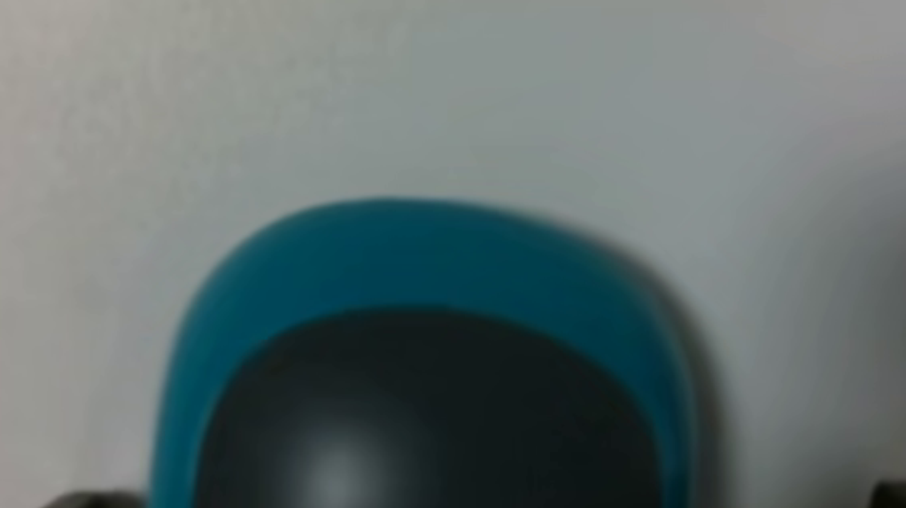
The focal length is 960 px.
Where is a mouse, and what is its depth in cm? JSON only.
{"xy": [424, 462], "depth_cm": 8.0}
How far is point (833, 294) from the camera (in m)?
0.113
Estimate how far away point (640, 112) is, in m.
0.106
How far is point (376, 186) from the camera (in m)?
0.107
